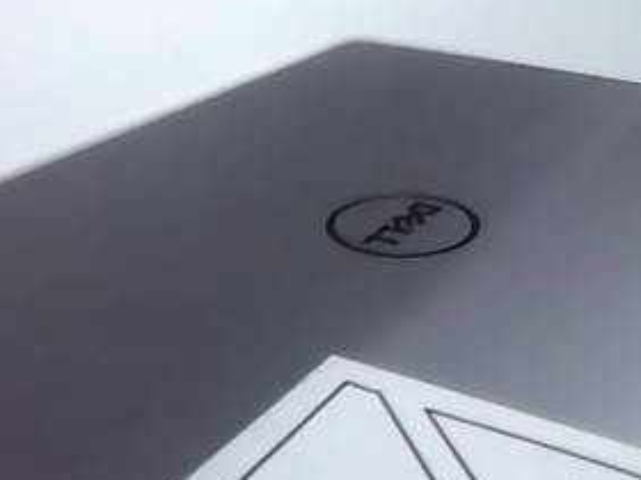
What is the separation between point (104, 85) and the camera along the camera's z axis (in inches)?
14.80

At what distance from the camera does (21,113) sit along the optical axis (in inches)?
13.73

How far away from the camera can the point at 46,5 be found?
1.243ft

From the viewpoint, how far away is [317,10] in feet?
1.57

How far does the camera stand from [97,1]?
395 mm

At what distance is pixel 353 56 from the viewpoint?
433 millimetres

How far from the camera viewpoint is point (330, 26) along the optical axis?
1.571 feet

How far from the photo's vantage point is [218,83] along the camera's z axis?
0.41m
